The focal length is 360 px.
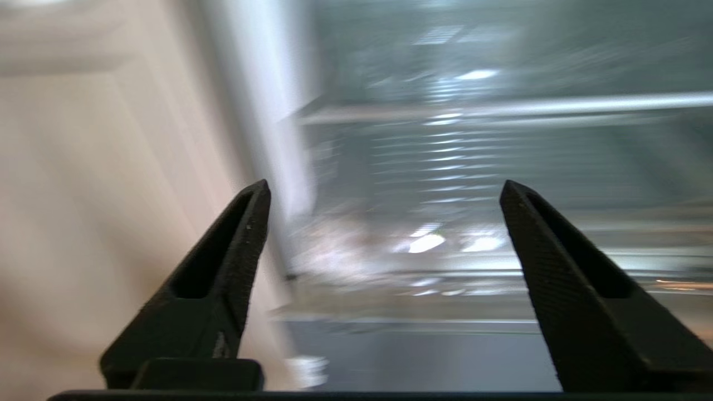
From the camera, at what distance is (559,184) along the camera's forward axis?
40.7 centimetres

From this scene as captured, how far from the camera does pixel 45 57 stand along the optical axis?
32.8 cm

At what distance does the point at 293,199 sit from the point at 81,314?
0.476 meters

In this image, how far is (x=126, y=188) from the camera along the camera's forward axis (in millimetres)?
419

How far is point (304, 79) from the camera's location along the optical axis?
1.060ft

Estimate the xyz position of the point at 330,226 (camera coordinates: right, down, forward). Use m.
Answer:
(-0.031, 0.035, 0.442)

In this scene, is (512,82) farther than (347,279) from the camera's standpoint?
No

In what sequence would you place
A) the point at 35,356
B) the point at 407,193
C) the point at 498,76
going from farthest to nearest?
the point at 35,356 → the point at 407,193 → the point at 498,76

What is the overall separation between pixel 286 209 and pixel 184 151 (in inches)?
4.74

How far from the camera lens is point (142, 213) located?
1.452 ft

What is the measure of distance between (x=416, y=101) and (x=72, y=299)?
61.6 cm

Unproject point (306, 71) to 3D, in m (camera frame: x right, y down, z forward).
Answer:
(-0.043, -0.110, 0.318)

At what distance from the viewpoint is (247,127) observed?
13.20 inches

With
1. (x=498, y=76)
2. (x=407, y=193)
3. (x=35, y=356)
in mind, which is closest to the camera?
(x=498, y=76)

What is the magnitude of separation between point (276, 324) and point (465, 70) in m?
0.343

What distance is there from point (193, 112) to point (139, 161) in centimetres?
9.8

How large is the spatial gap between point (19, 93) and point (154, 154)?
0.420ft

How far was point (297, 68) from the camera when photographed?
317mm

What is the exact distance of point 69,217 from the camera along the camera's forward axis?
45.5 centimetres

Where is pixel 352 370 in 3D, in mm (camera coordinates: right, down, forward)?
(-5, 236, 493)

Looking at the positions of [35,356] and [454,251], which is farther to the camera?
[35,356]

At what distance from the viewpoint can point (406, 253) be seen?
1.498 feet

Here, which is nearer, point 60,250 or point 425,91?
point 425,91
